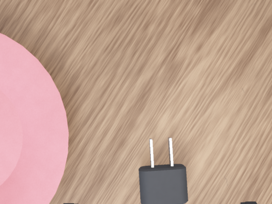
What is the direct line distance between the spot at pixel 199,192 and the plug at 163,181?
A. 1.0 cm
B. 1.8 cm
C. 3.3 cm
C.

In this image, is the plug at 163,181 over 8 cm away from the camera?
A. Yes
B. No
A.

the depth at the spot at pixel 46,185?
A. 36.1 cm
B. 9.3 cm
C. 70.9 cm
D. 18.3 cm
D.

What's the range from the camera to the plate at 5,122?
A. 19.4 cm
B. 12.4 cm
A.

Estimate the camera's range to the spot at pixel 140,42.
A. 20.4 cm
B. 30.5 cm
A.

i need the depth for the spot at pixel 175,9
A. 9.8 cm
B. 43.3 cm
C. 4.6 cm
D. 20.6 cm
D.

